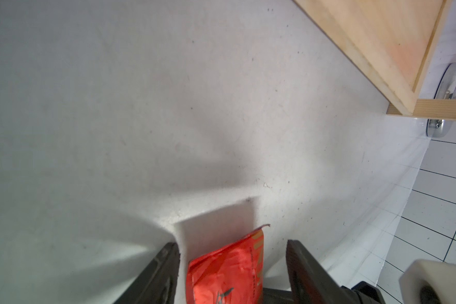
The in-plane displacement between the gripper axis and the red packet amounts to 0.1 cm to the left and 2.2 cm down.
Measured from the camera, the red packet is 10.5 cm away.
